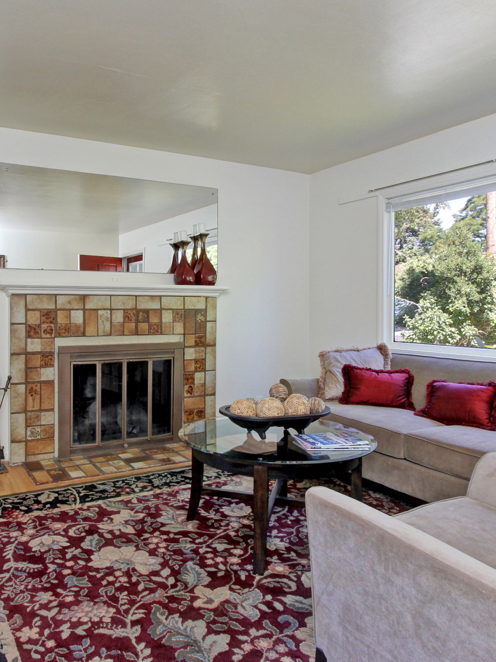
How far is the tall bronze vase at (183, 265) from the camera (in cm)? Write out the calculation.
Edges: (184, 241), (184, 285)
Real span ≈ 36.7 cm
Span in the image = 285 - 241 = 44 px
Focal length ≈ 530 px
Distance from the camera = focal length · real span / span in the image = 530 · 36.7 / 44 = 442.1 cm
